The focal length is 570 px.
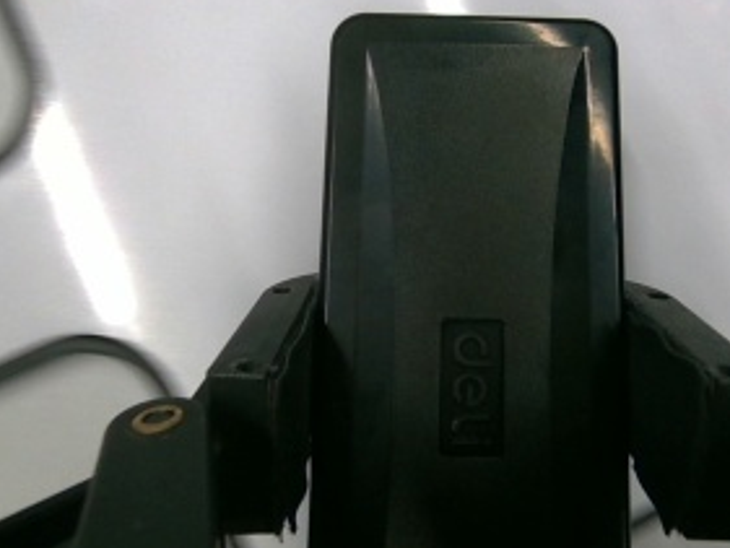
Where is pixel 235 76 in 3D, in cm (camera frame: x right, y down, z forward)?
(-2.8, -4.3, 12.5)

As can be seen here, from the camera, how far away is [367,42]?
84 millimetres

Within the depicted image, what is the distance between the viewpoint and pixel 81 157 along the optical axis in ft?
0.402

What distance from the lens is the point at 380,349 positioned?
0.076 metres

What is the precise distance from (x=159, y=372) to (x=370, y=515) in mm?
62

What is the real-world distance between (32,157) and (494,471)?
11.2 cm

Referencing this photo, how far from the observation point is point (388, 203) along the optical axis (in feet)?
0.262

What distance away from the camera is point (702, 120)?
12.5cm

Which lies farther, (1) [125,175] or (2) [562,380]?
(1) [125,175]

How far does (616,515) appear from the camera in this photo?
2.80 inches

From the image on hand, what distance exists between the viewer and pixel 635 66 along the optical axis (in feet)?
0.414

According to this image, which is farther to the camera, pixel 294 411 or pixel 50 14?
pixel 50 14

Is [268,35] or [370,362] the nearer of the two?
[370,362]

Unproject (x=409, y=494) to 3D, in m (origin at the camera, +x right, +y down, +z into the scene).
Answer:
(0.006, 0.028, 0.072)

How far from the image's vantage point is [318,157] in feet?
0.403

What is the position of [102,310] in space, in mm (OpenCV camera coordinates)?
(-53, 7, 118)

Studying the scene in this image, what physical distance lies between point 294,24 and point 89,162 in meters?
0.053

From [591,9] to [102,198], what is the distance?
4.61 inches

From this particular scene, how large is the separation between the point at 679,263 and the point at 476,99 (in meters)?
0.070

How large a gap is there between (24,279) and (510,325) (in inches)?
3.89

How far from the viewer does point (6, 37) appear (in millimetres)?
128
